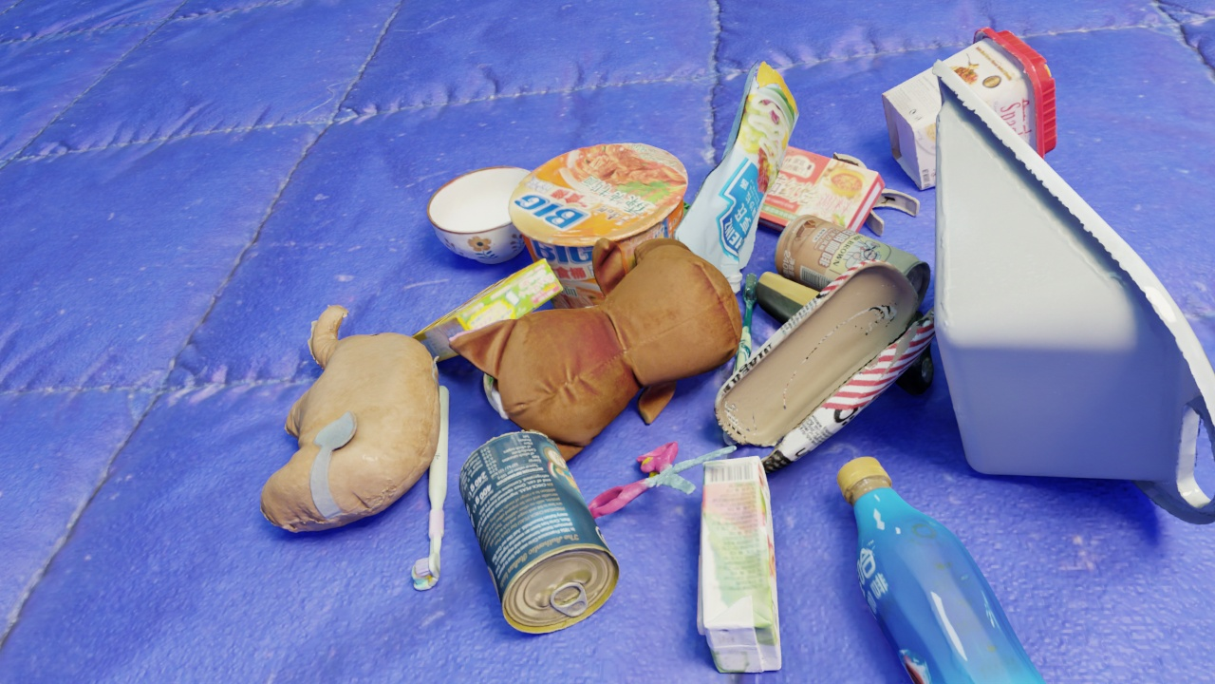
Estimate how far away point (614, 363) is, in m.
0.575
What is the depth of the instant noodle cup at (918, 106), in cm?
81.6
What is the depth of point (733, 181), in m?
0.727
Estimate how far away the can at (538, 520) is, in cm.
56.4
